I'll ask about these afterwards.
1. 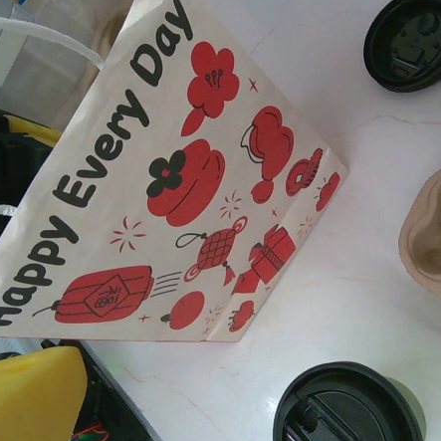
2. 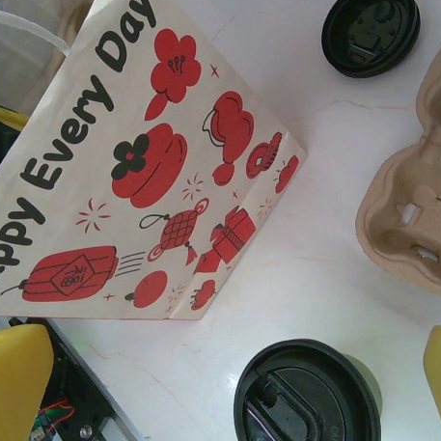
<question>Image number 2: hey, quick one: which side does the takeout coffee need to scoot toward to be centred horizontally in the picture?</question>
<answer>left</answer>
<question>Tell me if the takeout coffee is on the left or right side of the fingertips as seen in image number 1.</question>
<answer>right</answer>
